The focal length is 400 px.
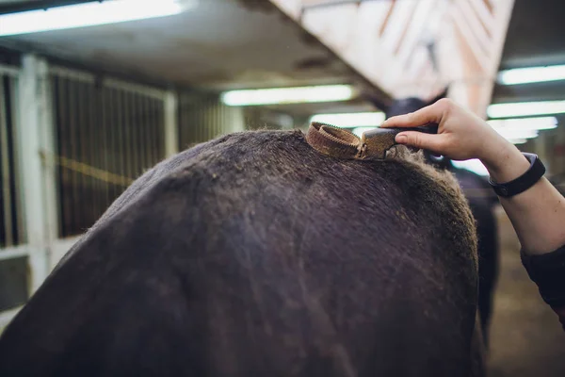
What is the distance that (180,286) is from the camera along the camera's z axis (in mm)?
705

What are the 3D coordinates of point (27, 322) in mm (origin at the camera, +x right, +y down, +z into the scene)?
(-472, 249, 734)

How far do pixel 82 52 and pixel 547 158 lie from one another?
26.3 ft

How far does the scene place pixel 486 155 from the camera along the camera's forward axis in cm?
104

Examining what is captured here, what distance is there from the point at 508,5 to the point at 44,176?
534cm

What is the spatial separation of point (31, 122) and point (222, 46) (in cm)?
231

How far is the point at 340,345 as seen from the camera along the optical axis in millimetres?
725

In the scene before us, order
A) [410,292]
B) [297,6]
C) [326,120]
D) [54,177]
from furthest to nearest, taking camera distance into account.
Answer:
[326,120] > [54,177] > [297,6] > [410,292]

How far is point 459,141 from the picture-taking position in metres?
1.00

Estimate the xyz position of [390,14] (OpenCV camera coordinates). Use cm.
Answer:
(167, -269, 613)

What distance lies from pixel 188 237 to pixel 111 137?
5.49 meters

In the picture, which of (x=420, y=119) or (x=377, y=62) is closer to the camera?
(x=420, y=119)

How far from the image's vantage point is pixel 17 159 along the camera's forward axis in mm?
4453

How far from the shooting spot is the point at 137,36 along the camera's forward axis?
4137 mm

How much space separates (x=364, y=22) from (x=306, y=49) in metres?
1.24

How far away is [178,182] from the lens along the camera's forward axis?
31.1 inches

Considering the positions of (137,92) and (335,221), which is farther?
(137,92)

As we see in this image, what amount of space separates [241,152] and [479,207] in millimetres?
2776

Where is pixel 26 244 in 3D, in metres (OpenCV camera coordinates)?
(-2.90, 0.64, 4.50)

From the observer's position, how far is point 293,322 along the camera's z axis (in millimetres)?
714

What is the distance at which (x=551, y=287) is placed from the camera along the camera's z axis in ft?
3.72

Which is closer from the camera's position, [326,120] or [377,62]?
[377,62]

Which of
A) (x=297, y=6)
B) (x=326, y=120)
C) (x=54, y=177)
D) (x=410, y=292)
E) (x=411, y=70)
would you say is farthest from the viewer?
(x=326, y=120)
